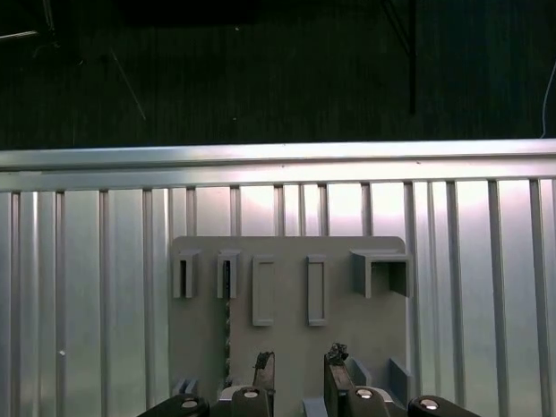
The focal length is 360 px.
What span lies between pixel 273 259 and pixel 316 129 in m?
0.880

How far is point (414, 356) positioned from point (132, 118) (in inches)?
41.89

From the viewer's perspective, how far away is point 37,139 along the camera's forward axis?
1097 millimetres

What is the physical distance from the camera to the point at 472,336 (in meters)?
0.320

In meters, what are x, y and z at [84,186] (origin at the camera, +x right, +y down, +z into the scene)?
(-0.175, -0.020, 0.317)

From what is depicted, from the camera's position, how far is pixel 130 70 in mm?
1119

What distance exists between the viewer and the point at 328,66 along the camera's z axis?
1146 mm

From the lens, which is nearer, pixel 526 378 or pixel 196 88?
pixel 526 378

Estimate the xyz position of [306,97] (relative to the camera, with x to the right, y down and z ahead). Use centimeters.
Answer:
(9.1, -35.0, 113.2)

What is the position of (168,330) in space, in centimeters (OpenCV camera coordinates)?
(-9.7, 10.9, 31.2)

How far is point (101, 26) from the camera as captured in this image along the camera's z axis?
1125 mm

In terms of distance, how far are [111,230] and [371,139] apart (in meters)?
0.959

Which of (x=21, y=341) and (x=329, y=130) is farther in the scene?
(x=329, y=130)

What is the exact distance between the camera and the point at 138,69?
1.120 m

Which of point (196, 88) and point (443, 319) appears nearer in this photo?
point (443, 319)

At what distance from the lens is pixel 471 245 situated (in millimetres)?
326

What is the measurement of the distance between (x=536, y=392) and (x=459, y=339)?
0.084 m

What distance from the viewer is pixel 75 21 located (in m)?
1.123

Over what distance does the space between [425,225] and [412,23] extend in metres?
0.942

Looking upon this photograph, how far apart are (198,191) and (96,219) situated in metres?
0.095

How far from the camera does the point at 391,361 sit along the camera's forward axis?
306 millimetres
